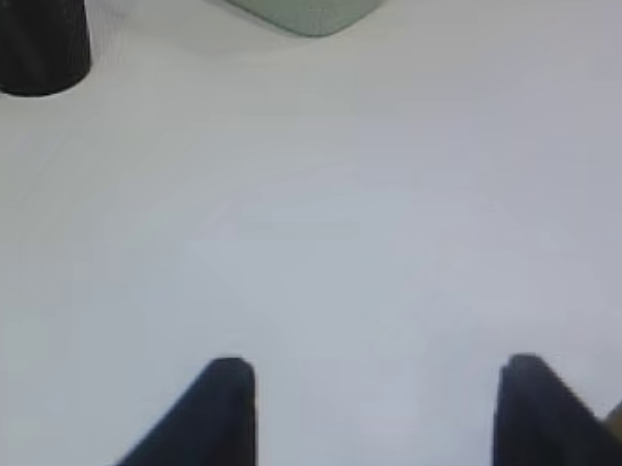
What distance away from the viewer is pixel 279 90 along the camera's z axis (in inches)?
26.89

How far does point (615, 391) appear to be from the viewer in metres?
0.51

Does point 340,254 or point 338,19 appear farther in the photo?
point 338,19

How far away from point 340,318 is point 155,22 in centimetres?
33.0

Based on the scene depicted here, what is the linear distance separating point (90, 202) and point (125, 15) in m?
0.22

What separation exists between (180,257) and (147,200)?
0.180ft

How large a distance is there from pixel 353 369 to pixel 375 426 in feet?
0.12

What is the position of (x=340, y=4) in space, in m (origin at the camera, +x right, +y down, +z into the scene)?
(0.024, -0.184, 0.718)

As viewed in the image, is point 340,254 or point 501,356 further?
point 340,254

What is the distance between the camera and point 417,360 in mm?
516

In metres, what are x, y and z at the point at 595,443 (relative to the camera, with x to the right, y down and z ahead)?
(0.029, 0.022, 0.093)

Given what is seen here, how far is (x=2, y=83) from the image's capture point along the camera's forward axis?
657 millimetres

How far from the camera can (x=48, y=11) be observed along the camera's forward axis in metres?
0.62

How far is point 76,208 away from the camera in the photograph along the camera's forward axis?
0.58 metres

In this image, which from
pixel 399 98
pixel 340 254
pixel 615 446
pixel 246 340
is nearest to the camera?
pixel 615 446

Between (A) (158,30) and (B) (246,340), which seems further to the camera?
(A) (158,30)

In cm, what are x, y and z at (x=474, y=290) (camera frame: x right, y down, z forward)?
(10.1, 3.6, 55.5)

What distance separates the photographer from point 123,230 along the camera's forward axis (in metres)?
0.57

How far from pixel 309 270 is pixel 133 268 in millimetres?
106

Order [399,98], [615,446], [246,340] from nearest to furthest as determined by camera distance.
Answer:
[615,446] → [246,340] → [399,98]

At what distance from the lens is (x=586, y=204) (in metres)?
0.62

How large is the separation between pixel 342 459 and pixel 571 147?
1.028 feet

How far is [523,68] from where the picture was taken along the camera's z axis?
724 millimetres
